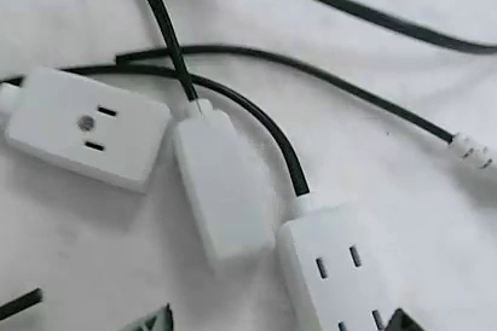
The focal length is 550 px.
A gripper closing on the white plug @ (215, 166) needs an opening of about 22 mm.
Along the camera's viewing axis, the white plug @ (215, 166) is 169 mm out.
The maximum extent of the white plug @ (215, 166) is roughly 52 mm.
